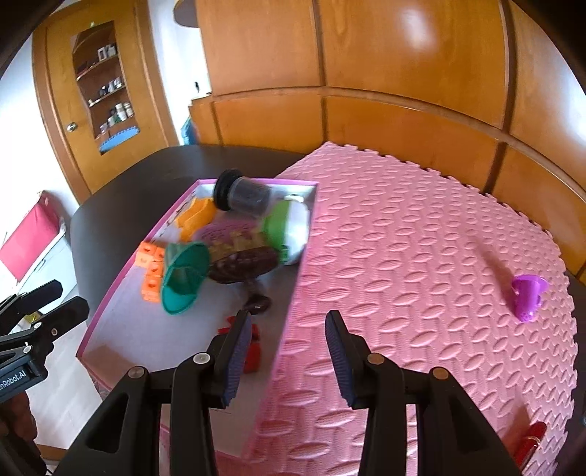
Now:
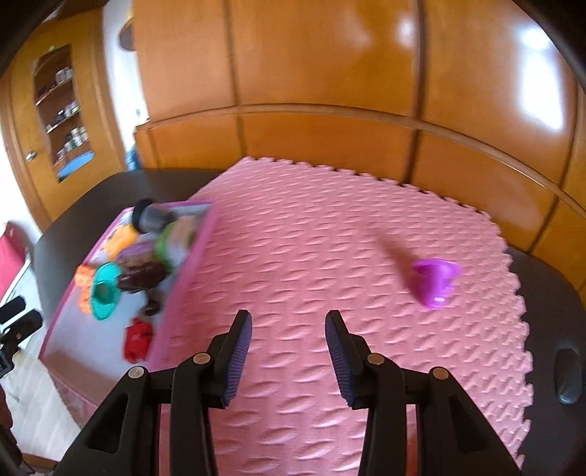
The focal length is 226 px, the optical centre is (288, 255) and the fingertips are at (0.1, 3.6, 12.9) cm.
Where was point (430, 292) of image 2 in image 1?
[527, 306]
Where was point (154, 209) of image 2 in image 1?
[246, 183]
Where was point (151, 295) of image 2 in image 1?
[254, 288]
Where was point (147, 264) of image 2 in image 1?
[260, 249]
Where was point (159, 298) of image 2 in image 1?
[265, 292]
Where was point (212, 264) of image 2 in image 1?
[325, 255]
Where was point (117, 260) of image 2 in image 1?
[207, 240]
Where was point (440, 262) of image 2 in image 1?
[535, 278]
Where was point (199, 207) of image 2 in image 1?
[300, 187]
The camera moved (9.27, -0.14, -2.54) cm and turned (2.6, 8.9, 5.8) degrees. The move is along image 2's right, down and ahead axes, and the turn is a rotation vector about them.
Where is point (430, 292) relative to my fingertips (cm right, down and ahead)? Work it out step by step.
Match in image 1: (527, 306)
Lens distortion: too large to triangulate
Depth ~ 19.4 cm
Right of the camera ~ 14.5 cm
Down from the camera ~ 3.7 cm
From the fingertips = (right, down, depth) - fingertips = (14.5, 3.7, 19.4) - (0.1, 3.6, 12.9) = (14.4, 0.1, 6.5) cm
Is that point where the fingertips would close? no
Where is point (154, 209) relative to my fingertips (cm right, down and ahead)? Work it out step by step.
Match in image 1: (246, 183)
Lens distortion: too large to triangulate
Depth ~ 27.5 cm
Right of the camera ~ -19.0 cm
Down from the camera ~ -6.6 cm
From the fingertips = (right, down, depth) - fingertips = (-19.0, -6.6, 27.5) - (0.1, 3.6, 12.9) = (-19.1, -10.2, 14.6) cm
Is that point where the fingertips would close? no
